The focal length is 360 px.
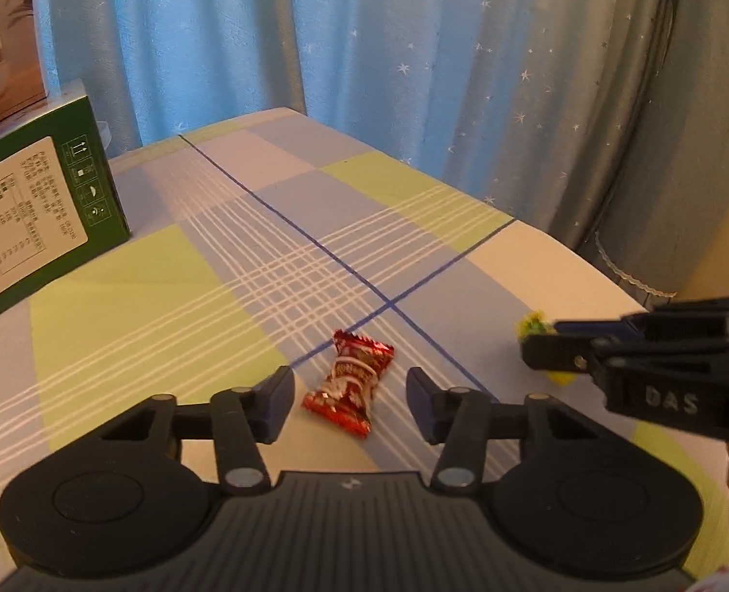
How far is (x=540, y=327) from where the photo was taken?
177 millimetres

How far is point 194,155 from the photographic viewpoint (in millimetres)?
365

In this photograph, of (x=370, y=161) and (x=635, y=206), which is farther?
(x=635, y=206)

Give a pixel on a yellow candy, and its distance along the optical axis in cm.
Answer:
(531, 325), 18.1 cm

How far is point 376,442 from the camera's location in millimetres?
164

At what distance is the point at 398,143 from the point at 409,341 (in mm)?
567

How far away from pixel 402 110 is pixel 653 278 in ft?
2.979

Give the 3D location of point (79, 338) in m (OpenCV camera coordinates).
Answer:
(-0.185, 0.029, 0.181)

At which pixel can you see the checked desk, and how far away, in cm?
[166,289], 21.8 cm

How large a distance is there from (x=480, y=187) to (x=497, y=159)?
0.095m

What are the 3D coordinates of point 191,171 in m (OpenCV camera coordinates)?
(-0.182, -0.131, 0.335)

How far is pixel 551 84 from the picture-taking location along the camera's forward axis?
0.692m

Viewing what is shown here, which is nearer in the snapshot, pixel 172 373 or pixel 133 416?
pixel 133 416

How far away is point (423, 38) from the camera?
510 millimetres

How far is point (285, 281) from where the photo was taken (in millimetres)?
232

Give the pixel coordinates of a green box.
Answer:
(36, 221)

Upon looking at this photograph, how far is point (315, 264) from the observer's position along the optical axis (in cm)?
24.5

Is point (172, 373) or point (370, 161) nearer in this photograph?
point (172, 373)

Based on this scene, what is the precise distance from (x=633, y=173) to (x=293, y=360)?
1.140 metres

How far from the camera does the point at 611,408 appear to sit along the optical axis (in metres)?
0.113

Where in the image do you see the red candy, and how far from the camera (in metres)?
(349,389), 0.168 metres
